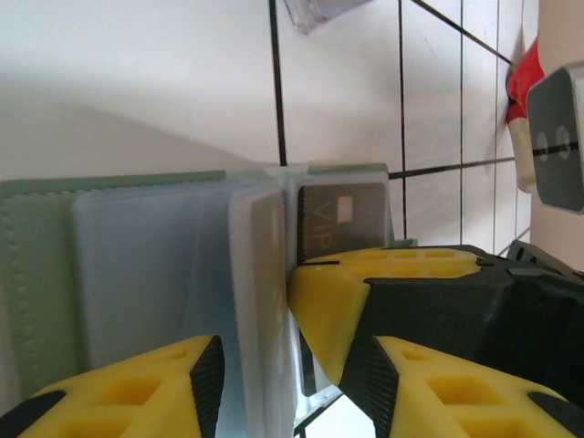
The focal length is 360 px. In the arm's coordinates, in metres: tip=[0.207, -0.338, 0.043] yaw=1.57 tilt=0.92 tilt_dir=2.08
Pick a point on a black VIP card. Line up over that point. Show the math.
Black VIP card: pixel (341, 216)
Where the gripper would land: (221, 325)
Offset right in the picture: about 0.060 m
Offset up in the picture: about 0.032 m
Picture right, in the arm's axes = (cos(yaw), sin(yaw)) = (cos(1.57), sin(1.57)) = (0.001, 1.000)
Picture up, in the arm's axes = (-sin(yaw), cos(yaw)) = (-1.000, 0.001)
Move = offset right * picture right + offset up * picture up = 0.060 * (0.001, 1.000) + 0.032 * (-1.000, 0.001) = (-0.032, 0.060) m
Goal = tip + move = (0.207, -0.338) + (-0.032, 0.060) = (0.175, -0.278) m
Distance to move = sqrt((-0.032)^2 + 0.060^2) = 0.068 m
Lined up before moving (within 0.02 m)? 0.068 >= 0.02, so no
